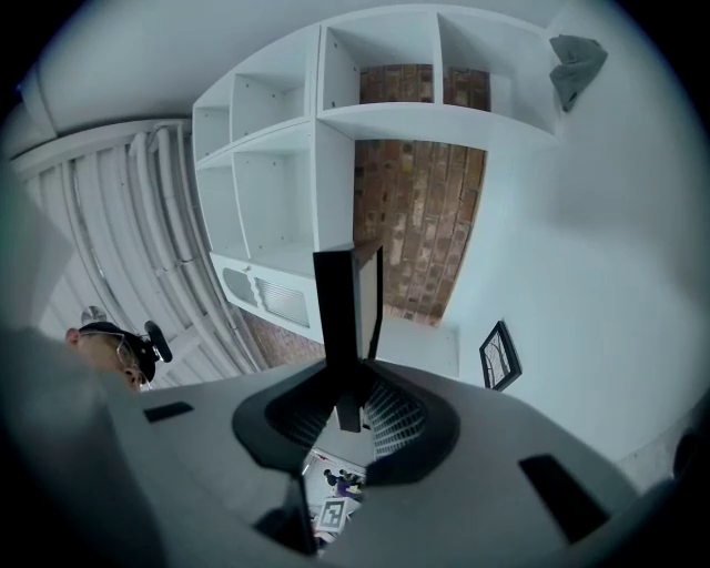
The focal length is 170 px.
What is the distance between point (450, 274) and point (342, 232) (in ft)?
1.55

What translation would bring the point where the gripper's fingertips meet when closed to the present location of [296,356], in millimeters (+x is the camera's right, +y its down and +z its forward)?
(-560, 717, 1461)

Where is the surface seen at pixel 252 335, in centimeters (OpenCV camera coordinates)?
(-122.5, 67.2, 182.0)

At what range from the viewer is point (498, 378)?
267 millimetres

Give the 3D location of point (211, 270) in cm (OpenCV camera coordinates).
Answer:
(-124.1, -9.1, 121.8)

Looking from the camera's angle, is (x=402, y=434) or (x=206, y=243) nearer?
(x=402, y=434)

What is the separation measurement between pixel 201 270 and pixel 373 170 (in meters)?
1.55

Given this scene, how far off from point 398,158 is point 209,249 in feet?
5.10

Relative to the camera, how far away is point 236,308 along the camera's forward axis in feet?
5.20

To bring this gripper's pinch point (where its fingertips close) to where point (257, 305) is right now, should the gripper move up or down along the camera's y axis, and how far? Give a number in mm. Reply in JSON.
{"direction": "down", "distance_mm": 61}

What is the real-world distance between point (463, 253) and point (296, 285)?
0.62 m

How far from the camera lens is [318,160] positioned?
0.34 meters

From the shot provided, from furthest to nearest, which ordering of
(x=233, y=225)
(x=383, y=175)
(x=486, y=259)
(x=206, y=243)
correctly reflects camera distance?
1. (x=206, y=243)
2. (x=233, y=225)
3. (x=383, y=175)
4. (x=486, y=259)

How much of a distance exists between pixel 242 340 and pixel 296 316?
1526mm

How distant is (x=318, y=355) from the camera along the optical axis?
1.37 metres

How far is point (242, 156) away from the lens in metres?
0.43

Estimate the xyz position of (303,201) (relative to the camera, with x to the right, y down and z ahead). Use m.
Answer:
(-0.207, -0.332, 0.652)

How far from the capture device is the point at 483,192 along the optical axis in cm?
40.4

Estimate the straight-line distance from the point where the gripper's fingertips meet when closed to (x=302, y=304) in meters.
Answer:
0.50

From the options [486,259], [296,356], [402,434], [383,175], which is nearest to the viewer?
[402,434]

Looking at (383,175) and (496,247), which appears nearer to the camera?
(496,247)

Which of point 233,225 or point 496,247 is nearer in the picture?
point 496,247

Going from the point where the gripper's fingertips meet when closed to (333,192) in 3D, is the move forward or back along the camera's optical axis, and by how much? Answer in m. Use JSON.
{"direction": "forward", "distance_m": 0.338}

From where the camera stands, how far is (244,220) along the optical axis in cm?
52.1

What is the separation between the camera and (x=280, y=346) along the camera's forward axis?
5.268 ft

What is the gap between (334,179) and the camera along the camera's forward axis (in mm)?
430

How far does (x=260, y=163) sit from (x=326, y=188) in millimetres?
346
